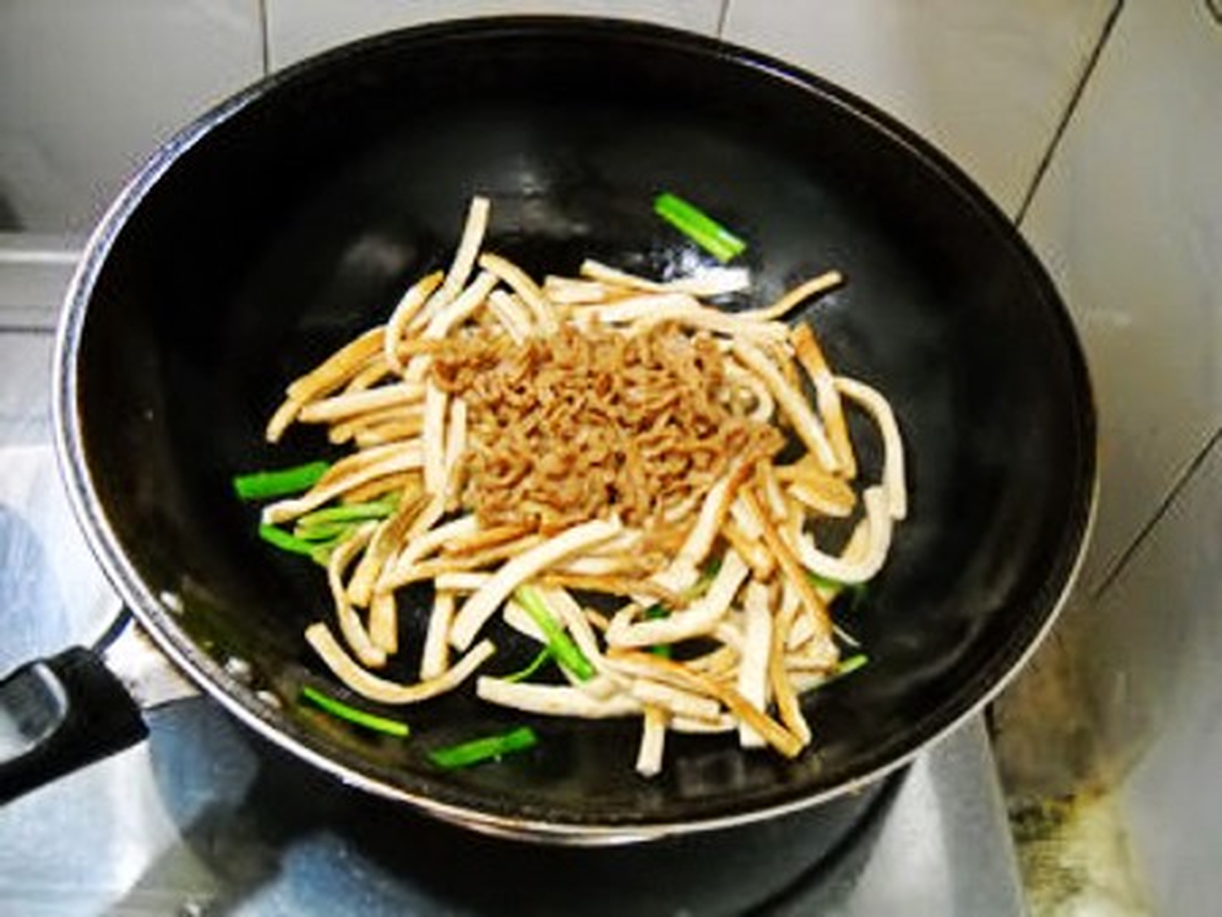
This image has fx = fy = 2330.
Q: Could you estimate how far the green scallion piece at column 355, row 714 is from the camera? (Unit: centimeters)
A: Approximately 65.7 centimeters.
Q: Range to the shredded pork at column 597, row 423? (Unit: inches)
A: 29.0 inches.
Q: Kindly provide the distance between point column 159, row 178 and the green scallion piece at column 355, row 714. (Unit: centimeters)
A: About 17.9 centimeters apart.
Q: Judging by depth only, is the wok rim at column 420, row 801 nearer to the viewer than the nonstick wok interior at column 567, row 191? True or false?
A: True.
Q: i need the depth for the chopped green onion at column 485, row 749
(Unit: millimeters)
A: Its depth is about 661 millimeters.
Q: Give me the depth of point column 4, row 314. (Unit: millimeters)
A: It's about 803 millimeters away.
